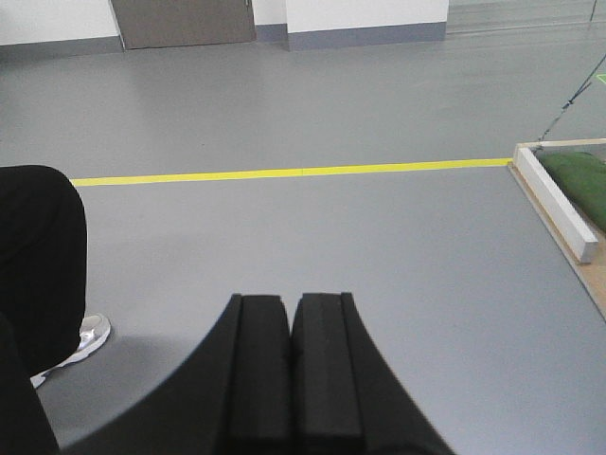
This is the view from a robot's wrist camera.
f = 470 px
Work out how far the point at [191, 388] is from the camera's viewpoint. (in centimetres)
9.3 centimetres.
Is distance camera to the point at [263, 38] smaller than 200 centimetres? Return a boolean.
False
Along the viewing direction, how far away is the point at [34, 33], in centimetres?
322.3 centimetres.
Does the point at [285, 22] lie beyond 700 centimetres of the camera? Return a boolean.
False
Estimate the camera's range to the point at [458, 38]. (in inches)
112.1 inches.
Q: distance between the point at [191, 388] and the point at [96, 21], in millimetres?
3559 millimetres.
